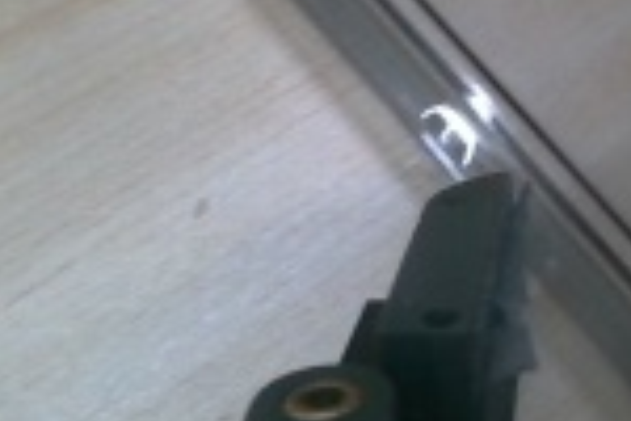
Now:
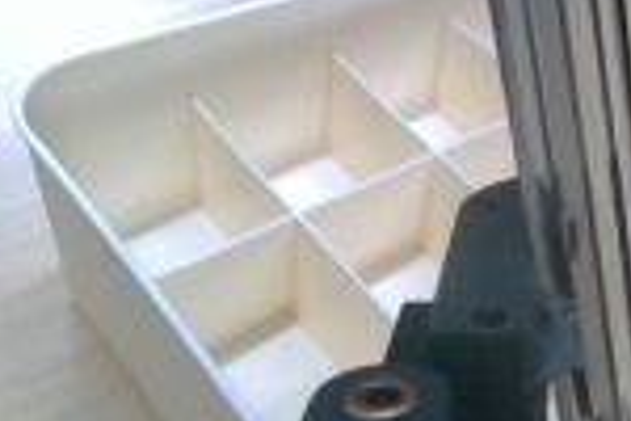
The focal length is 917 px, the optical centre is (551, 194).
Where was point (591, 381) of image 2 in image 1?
moved
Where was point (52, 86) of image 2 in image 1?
out of view
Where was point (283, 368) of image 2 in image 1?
out of view
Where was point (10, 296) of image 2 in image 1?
out of view
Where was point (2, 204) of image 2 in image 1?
out of view
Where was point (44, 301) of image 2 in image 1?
out of view
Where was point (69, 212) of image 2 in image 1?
out of view
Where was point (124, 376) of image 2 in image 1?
out of view
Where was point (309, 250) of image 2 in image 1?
out of view
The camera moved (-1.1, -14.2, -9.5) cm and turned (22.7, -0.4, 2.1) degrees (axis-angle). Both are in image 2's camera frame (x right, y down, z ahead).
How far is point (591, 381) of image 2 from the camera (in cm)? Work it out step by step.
Same point in image 1: it moved, so can't triangulate
Depth by eye ≈ 8.3 cm
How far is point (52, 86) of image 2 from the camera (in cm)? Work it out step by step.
Same point in image 1: out of view, so can't triangulate
Depth by eye ≈ 26.5 cm
